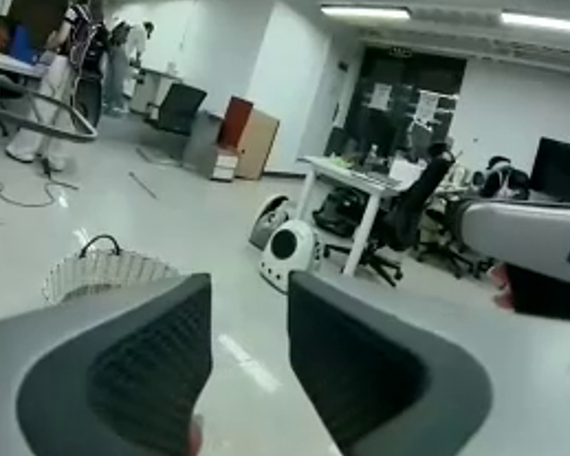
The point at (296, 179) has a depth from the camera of 17 ft.
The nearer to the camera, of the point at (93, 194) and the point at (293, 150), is the point at (93, 194).
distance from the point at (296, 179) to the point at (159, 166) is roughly 8 ft
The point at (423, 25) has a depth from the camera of 12 ft.
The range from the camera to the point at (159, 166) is 12 ft.
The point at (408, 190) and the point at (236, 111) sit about 8 ft from each other.
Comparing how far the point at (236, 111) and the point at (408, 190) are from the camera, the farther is the point at (236, 111).
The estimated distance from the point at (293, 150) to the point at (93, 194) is 11 ft.
